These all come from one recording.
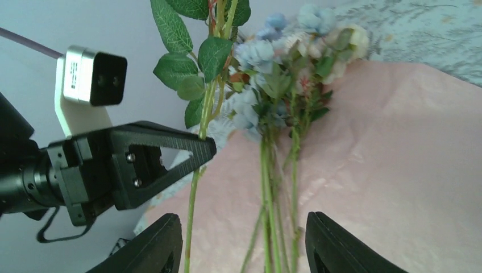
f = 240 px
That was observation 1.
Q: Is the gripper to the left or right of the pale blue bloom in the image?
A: Left
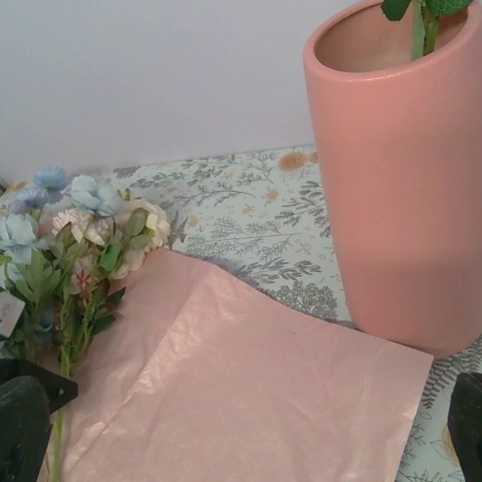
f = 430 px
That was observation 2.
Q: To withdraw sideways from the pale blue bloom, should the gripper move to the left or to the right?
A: Right
